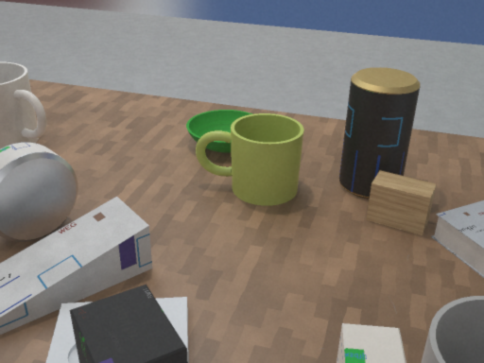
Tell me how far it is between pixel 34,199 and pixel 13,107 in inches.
about 7.7 in

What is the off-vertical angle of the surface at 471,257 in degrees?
about 1°

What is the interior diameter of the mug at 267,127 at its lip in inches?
about 2.6 in

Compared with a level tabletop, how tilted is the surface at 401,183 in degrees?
about 0°

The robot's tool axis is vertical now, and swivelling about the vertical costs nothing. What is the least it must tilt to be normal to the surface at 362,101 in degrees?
about 90°

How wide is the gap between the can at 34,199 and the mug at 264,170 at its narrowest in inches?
about 4.9 in

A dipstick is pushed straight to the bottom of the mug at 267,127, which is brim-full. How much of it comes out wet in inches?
about 2.5 in

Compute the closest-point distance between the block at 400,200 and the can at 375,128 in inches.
about 0.4 in

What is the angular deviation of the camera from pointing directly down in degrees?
about 60°

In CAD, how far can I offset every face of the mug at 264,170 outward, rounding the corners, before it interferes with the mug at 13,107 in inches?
about 7.3 in

